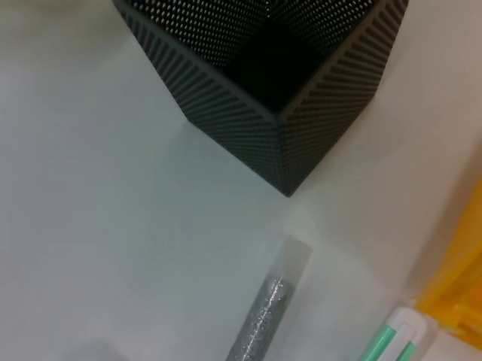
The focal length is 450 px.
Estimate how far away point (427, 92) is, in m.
0.23
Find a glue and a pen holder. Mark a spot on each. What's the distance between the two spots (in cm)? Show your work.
Glue: at (263, 323), depth ~ 20.6 cm
Pen holder: at (279, 98), depth ~ 23.8 cm
Offset across the image ~ 10.8 cm
Depth offset = 23.8 - 20.6 = 3.2 cm
Distance = sqrt(offset across the image**2 + depth offset**2) = sqrt(10.8**2 + 3.2**2) = 11.3 cm
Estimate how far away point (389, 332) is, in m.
0.20
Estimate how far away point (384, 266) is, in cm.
21.5
